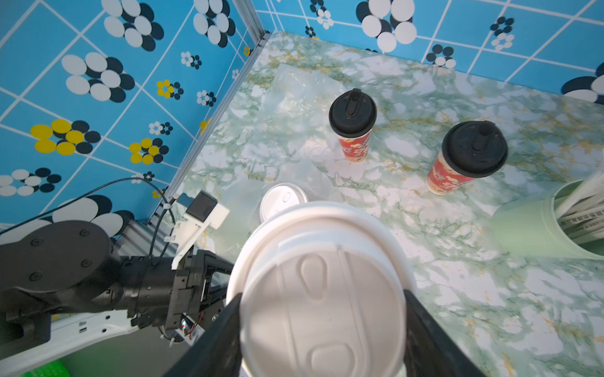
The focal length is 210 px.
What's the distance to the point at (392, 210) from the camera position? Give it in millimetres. 491
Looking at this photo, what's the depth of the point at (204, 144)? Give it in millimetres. 656
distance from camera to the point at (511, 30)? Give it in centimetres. 43.4
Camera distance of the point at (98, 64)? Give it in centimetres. 44.0
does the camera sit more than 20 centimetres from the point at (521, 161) Yes
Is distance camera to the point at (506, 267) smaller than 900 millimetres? Yes
